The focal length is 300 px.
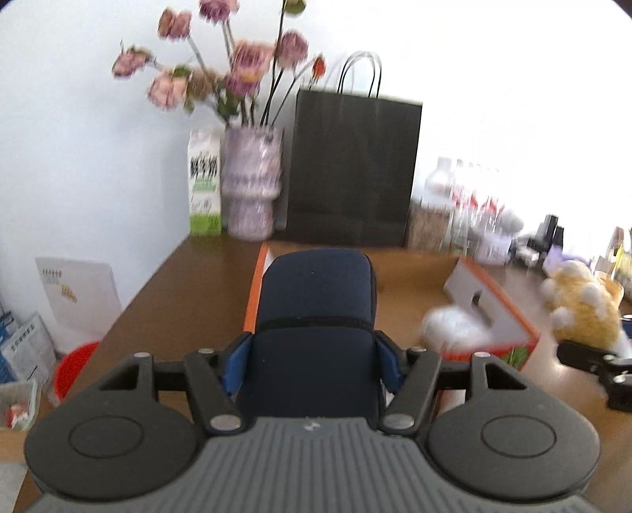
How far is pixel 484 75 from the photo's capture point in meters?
0.55

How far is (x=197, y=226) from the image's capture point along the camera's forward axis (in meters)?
0.63

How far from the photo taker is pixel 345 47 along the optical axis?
54.3cm

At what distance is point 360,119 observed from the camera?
0.54 metres

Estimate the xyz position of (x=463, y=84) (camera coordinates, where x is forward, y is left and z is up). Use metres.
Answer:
(0.570, -0.379, 0.452)

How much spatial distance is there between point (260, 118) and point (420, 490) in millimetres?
623

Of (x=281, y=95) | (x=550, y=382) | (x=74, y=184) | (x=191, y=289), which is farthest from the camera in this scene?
(x=74, y=184)

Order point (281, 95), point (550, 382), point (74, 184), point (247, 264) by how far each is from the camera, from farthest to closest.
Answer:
point (74, 184), point (281, 95), point (247, 264), point (550, 382)

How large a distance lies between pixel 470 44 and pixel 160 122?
0.82 meters

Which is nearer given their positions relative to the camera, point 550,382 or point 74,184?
point 550,382

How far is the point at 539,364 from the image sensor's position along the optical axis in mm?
318

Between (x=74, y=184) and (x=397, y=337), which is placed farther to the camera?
(x=74, y=184)

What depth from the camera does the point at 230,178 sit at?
57.5 centimetres

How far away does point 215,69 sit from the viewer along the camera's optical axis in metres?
0.55

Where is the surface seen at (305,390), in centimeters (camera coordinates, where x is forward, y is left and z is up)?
(11.4, 0.3, -5.3)

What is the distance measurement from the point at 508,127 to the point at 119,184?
109.1 centimetres

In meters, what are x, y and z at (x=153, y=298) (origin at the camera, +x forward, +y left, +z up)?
(0.407, 0.248, -0.054)

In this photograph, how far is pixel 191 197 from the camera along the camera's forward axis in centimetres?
60.0

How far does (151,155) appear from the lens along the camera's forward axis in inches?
25.61

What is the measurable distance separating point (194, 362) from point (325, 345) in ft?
0.20

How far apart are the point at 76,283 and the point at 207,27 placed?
93.0 centimetres

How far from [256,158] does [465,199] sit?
506mm
